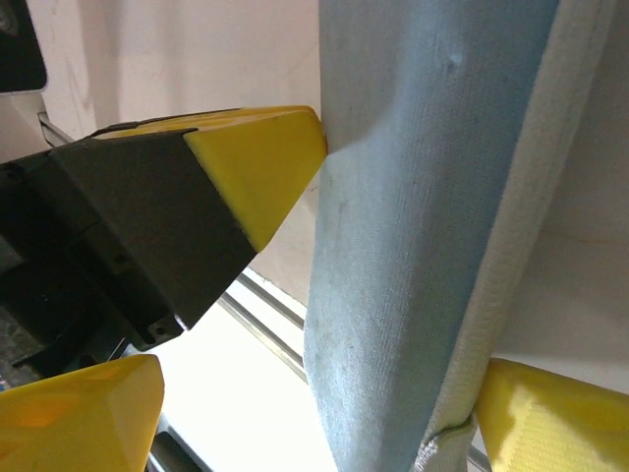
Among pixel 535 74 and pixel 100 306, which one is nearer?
pixel 535 74

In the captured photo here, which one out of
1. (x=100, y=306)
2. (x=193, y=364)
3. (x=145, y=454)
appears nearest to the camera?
(x=145, y=454)

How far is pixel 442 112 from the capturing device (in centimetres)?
8.0

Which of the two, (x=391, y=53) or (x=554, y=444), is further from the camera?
(x=391, y=53)

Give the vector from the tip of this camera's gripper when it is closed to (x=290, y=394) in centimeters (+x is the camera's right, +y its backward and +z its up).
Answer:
(-1.7, -16.9, -7.5)

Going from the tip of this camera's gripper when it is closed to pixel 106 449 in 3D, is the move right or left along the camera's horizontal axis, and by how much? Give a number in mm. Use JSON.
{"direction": "left", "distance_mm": 40}

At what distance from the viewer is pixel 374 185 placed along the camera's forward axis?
100mm

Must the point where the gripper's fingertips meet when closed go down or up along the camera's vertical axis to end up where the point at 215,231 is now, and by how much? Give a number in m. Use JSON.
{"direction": "up", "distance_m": 0.035}

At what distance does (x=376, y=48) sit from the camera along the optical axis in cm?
9.6

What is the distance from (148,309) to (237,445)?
0.343 meters

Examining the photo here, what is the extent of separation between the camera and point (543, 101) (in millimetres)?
71

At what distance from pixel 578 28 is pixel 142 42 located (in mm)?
269

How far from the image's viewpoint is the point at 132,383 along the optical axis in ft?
0.264

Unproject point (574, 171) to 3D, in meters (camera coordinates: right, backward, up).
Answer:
(0.068, -0.099, 0.017)

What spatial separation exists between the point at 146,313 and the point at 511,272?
0.096 meters

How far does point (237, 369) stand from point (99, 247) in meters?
0.250

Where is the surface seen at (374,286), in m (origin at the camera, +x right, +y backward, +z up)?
(0.017, -0.103, -0.014)

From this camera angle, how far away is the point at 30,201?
9.9cm

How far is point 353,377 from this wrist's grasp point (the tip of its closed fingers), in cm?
2.9

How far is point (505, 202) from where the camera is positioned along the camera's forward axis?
7.9 cm

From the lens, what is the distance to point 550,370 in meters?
0.120

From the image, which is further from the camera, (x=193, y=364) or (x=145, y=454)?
(x=193, y=364)

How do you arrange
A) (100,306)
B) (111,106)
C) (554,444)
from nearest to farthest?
(554,444)
(100,306)
(111,106)

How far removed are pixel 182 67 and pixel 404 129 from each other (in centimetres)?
19.0

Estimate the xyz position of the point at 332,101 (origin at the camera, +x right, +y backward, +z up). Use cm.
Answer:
(0.7, -12.6, 4.4)

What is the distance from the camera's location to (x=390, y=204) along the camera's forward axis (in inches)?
3.71

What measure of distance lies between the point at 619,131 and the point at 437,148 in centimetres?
4.6
